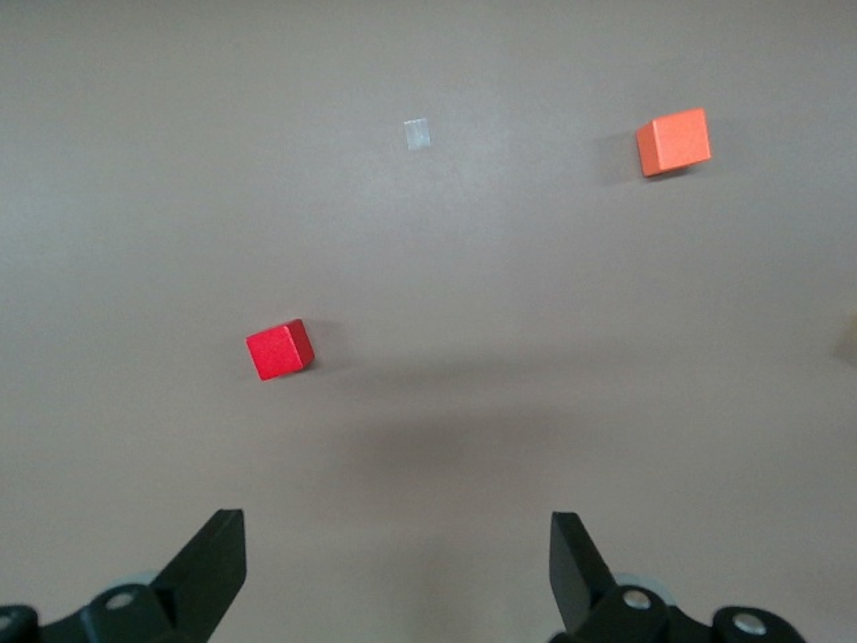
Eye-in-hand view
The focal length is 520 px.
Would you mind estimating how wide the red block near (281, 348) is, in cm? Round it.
Best guess: 6 cm.
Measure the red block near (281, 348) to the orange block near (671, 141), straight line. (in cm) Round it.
It comes to 44 cm.
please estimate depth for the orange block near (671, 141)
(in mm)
Around 497 mm.
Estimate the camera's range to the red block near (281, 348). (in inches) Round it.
Roughly 21 in.
